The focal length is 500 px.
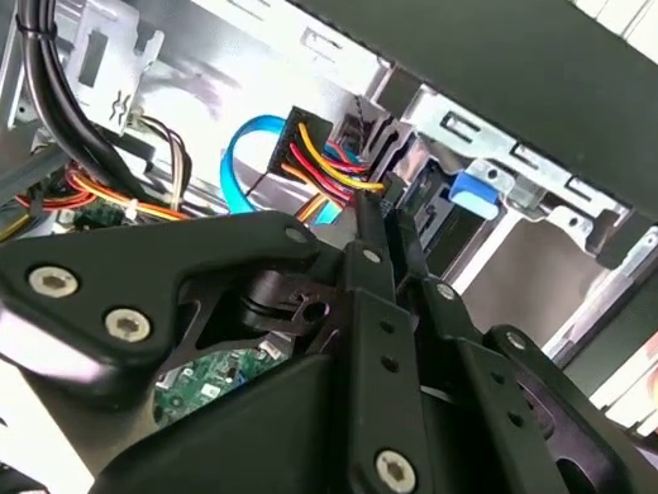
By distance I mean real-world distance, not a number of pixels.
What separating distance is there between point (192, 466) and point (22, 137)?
0.226 metres

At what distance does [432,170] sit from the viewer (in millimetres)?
179

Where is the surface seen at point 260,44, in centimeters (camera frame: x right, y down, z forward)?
(-4.0, -11.7, 29.4)

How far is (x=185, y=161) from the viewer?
0.882ft

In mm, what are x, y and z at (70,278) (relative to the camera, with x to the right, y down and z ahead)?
(-37, 5, 73)

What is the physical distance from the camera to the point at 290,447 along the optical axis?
69 millimetres

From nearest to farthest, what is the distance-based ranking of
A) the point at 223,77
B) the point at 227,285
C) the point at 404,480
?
1. the point at 404,480
2. the point at 227,285
3. the point at 223,77

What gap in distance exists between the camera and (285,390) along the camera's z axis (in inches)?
3.09

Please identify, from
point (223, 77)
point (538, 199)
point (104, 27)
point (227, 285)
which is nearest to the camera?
point (227, 285)

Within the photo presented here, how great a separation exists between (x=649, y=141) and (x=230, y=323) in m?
0.130

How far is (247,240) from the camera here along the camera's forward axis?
0.340 feet

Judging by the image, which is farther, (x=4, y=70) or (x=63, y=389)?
(x=4, y=70)

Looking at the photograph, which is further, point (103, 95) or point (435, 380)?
point (103, 95)

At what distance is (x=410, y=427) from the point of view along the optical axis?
0.072 meters

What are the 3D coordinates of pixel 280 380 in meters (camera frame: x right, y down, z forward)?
(-0.008, 0.021, 0.080)

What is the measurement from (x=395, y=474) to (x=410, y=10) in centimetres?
11.3

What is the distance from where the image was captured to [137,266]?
0.081 metres

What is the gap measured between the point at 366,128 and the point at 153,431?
232 millimetres

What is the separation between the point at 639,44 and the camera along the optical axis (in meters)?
0.293

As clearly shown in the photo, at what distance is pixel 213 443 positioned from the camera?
6.5 centimetres

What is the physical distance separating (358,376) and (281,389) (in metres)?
0.012

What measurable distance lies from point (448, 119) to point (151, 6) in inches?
8.57

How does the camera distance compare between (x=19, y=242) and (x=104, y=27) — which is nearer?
(x=19, y=242)
